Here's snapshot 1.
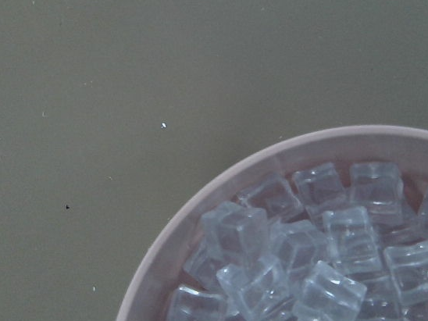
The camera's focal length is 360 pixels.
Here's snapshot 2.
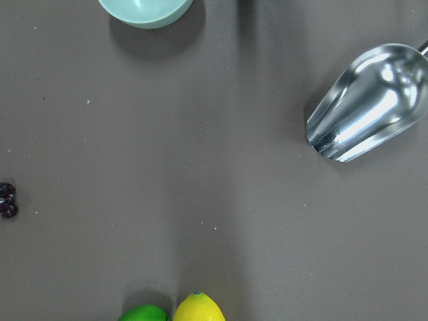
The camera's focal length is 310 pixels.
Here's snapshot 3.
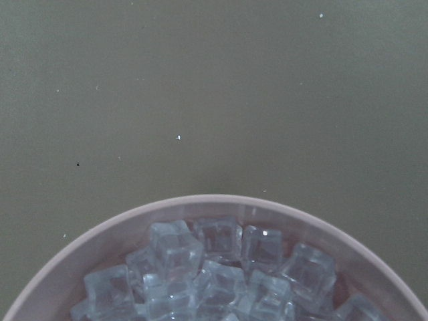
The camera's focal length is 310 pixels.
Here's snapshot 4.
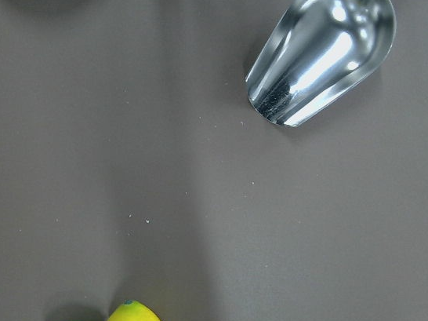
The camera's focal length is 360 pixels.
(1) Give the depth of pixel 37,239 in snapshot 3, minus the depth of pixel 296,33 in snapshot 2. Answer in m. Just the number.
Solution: -0.166
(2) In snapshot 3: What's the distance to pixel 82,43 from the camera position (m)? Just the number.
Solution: 0.260
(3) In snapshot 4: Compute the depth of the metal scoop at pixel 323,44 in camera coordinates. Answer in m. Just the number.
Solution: 0.342
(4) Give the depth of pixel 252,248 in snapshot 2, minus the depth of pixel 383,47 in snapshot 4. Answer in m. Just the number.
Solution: 0.065
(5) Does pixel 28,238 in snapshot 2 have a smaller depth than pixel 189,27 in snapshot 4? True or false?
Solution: false
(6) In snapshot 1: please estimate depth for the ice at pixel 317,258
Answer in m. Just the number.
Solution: 0.167
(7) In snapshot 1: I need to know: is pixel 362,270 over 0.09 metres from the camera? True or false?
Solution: true
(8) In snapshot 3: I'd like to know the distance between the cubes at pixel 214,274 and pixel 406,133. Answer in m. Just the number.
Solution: 0.177
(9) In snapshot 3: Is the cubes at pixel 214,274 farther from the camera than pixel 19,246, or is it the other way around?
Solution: pixel 19,246
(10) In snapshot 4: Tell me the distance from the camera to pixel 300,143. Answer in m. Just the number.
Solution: 0.372
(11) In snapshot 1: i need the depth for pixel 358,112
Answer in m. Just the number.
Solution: 0.236
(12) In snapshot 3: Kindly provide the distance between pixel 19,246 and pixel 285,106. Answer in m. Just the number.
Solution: 0.229
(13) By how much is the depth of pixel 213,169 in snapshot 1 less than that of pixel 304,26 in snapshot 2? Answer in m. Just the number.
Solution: 0.164
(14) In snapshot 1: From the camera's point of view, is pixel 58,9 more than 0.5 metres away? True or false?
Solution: false
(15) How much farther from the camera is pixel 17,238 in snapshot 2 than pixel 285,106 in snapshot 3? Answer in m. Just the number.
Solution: 0.200
